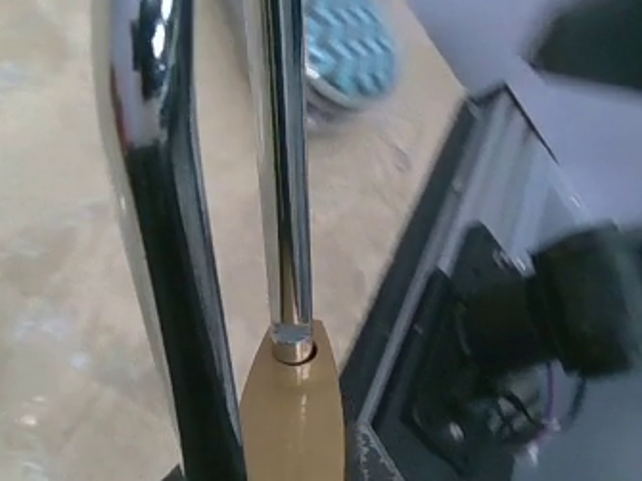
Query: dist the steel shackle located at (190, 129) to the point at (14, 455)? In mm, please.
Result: 256 mm
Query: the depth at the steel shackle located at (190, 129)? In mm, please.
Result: 61 mm
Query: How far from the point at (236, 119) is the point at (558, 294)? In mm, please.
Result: 212 mm
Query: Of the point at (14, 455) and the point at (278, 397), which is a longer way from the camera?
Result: the point at (14, 455)
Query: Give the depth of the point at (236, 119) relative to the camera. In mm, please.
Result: 433 mm
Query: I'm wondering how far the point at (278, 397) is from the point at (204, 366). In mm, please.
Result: 46 mm
